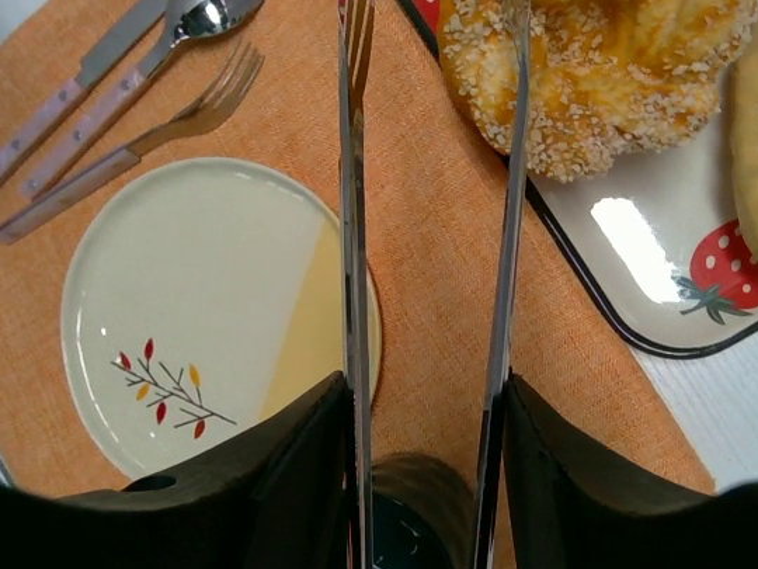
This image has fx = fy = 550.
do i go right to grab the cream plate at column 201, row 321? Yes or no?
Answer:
no
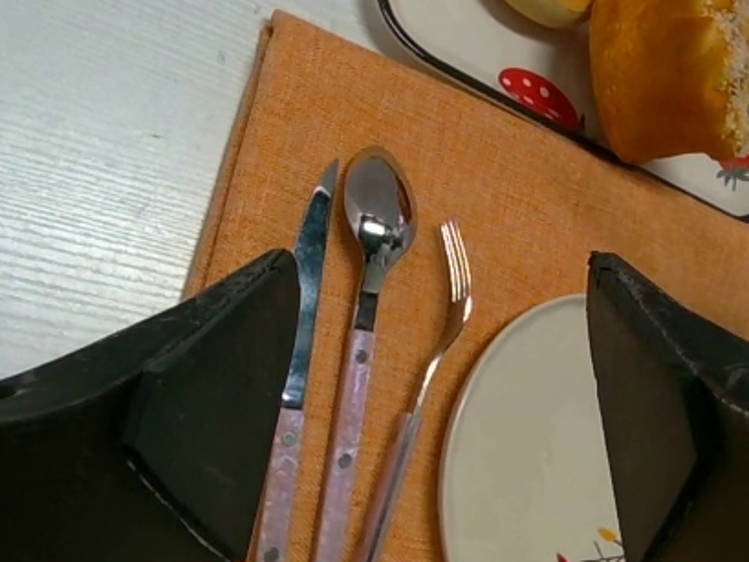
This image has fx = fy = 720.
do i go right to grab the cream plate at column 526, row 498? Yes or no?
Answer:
yes
